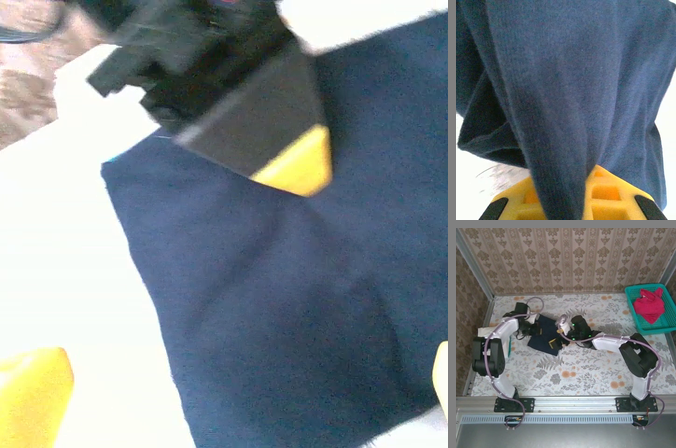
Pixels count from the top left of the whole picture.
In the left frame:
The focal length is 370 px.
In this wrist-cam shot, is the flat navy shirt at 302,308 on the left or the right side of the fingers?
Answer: Right
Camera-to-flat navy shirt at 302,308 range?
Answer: 17.7cm
